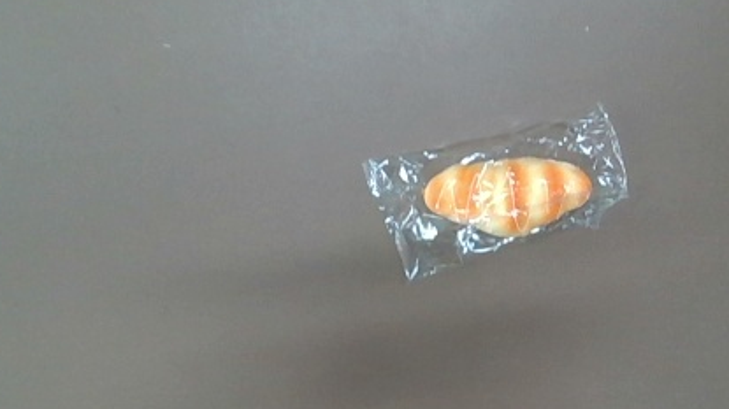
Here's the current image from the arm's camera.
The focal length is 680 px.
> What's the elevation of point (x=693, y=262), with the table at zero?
approximately 0 mm
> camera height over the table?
approximately 566 mm
